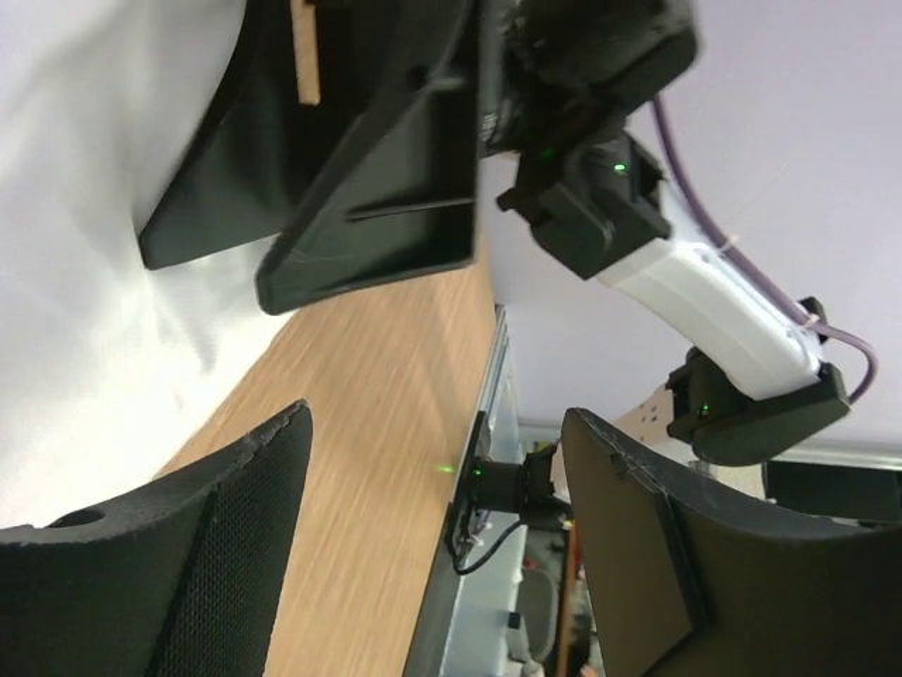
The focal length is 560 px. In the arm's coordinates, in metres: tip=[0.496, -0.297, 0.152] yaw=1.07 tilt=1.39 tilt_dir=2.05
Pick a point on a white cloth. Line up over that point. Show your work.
White cloth: pixel (120, 356)
Where the gripper would land: (147, 404)
Gap right in the image ≈ -0.015 m
Gap up in the image ≈ 0.015 m
Image right, in the arm's axes = (cos(yaw), sin(yaw)) = (cos(1.07), sin(1.07)) = (0.480, 0.877)
Image up, in the arm's axes = (-sin(yaw), cos(yaw)) = (-0.877, 0.480)
Move = gap right × image right + gap up × image up = -0.015 × (0.480, 0.877) + 0.015 × (-0.877, 0.480) = (-0.020, -0.006) m
Goal = tip + move = (0.496, -0.297) + (-0.020, -0.006) = (0.476, -0.303) m
Length of the move = √((-0.020)² + (-0.006)²) = 0.021 m
Lined up already (within 0.02 m)? 0.021 ≥ 0.02, so no
